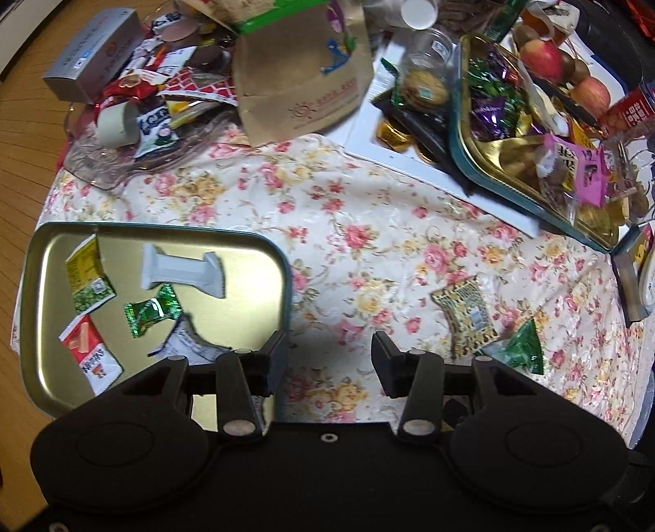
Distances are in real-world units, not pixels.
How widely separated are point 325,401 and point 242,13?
0.312m

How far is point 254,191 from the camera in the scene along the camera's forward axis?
0.254m

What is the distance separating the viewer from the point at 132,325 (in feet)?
0.741

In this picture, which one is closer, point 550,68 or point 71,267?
point 71,267

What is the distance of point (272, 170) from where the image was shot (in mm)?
245

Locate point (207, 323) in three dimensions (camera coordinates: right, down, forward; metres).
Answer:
(-0.105, 0.048, 0.242)

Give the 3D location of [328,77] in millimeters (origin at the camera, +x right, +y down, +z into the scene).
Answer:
(-2, -162, 227)

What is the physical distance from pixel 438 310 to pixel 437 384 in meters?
0.197

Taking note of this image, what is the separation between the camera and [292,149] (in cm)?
26.4

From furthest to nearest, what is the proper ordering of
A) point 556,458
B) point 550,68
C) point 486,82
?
point 550,68
point 486,82
point 556,458

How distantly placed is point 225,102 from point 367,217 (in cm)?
16.5

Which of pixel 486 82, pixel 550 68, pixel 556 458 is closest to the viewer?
pixel 556 458

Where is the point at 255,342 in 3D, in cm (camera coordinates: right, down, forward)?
(-6.3, 6.3, 24.4)

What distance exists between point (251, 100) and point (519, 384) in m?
0.260

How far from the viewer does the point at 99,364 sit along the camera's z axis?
21.5 cm

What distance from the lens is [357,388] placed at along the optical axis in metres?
0.248

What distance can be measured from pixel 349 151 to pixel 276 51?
0.111 meters

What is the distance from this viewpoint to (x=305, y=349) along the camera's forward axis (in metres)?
0.250

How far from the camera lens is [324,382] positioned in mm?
247

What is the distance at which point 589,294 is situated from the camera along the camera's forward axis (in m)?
0.275

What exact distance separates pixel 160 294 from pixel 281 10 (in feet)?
0.820

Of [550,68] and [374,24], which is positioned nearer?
[374,24]

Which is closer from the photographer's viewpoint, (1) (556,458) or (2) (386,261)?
(1) (556,458)
